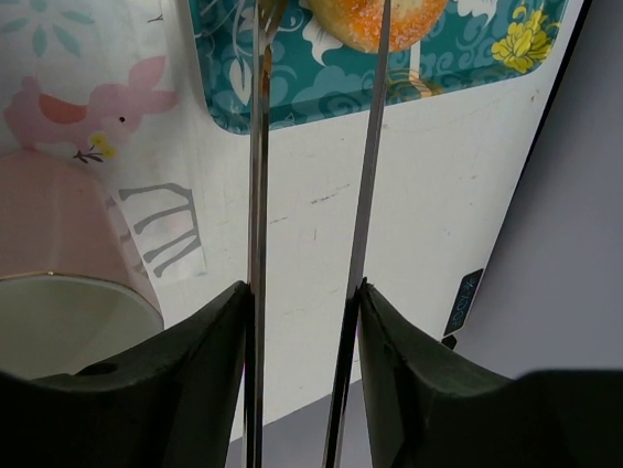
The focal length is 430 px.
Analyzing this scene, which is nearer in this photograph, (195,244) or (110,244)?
(110,244)

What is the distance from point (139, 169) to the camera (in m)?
0.239

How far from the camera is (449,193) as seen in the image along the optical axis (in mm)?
389

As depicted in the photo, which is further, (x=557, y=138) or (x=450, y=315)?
(x=450, y=315)

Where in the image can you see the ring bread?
[335,9]

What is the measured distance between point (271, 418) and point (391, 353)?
43.9cm

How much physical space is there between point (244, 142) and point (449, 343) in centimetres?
45.1

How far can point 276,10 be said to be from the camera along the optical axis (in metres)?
0.221

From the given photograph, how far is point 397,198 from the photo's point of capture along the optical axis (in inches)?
14.10

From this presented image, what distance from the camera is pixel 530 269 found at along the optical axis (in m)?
0.466

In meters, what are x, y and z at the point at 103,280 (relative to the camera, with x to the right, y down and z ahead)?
(-0.067, 0.015, 0.140)

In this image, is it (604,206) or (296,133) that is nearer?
(296,133)

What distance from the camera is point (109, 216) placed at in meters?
0.186

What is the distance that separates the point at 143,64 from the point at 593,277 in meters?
0.417

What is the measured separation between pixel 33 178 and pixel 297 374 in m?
0.331

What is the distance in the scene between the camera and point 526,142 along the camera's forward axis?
1.307 ft

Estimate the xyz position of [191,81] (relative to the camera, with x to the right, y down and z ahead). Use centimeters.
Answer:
(-6.3, -8.0, 22.5)

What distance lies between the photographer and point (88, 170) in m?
0.226
